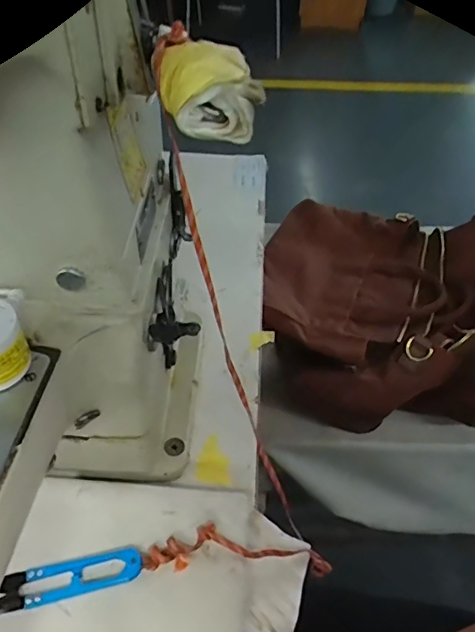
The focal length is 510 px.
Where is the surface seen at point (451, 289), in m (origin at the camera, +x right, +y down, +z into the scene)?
(0.294, -0.037, 0.700)

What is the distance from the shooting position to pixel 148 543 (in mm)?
326

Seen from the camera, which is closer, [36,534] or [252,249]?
[36,534]

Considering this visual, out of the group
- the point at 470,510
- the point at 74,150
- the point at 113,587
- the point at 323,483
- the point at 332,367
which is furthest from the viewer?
the point at 470,510

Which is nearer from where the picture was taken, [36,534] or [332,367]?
[36,534]

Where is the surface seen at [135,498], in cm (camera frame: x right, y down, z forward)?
(-6.9, 12.3, 34.4)

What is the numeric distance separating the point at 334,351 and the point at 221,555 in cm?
34.3

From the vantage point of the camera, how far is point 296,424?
657 mm

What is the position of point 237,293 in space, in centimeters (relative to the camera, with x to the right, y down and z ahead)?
(0.0, -2.4, 52.4)

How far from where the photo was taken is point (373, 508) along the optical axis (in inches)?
29.43

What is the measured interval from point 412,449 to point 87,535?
0.436 m

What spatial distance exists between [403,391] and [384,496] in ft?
0.708

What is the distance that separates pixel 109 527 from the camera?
329 millimetres

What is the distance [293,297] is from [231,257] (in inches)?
6.18

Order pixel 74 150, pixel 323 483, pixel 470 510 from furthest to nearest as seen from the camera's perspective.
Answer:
pixel 470 510
pixel 323 483
pixel 74 150

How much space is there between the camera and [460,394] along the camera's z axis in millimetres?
600

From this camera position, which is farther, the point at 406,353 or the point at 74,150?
the point at 406,353

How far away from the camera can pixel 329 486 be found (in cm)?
69.5

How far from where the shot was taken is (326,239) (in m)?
0.780

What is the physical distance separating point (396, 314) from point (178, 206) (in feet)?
1.291

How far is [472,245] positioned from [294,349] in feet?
1.048

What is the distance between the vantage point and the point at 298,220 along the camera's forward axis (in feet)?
2.551

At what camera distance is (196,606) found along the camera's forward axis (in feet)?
0.993
